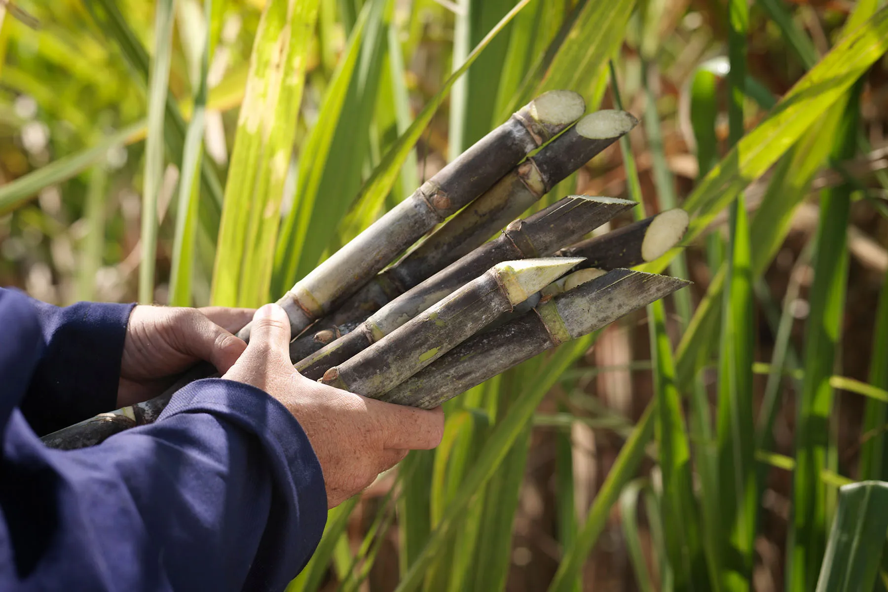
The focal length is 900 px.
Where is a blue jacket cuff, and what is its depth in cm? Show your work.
Position in the image: (276, 447)
Endpoints: (208, 378), (326, 522)
Size in pixels = √((326 − 208)² + (522 − 378)²) = 186 px
True size ≈ 12.3 cm
Distance from the camera = focal length × true size / size in pixels = 900 × 12.3 / 186 = 59.5 cm
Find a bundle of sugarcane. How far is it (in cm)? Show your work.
Position in the image: (457, 265)
Endpoints: (57, 446), (634, 123)
Size in pixels = √((634 − 57)² + (446 − 123)²) = 661 px
True size ≈ 48.9 cm
Distance from the camera = focal length × true size / size in pixels = 900 × 48.9 / 661 = 66.6 cm
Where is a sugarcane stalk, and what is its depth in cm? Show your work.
Position in the image: (427, 207)
Endpoints: (243, 338), (576, 93)
Size in pixels = √((576 − 243)² + (338 − 93)²) = 413 px
True size ≈ 31.6 cm
Distance from the camera = focal length × true size / size in pixels = 900 × 31.6 / 413 = 68.9 cm
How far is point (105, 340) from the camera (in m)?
0.719
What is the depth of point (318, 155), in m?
0.874
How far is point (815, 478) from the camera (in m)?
0.899
